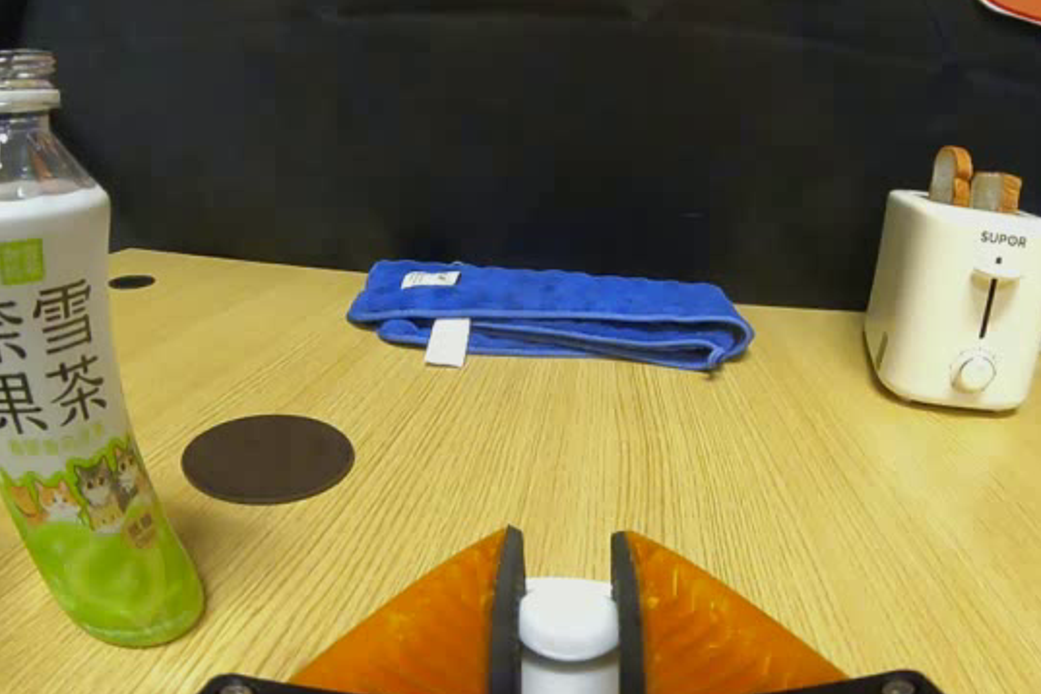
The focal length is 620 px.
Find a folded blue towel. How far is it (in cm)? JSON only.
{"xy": [547, 313], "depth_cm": 52.2}
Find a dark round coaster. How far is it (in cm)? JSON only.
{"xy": [266, 456], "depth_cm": 29.7}
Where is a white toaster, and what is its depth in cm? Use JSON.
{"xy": [964, 301], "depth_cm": 37.5}
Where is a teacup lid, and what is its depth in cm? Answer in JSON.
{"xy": [567, 617], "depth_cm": 10.7}
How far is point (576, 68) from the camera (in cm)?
60.5
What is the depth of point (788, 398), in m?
0.431
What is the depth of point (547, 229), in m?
0.670
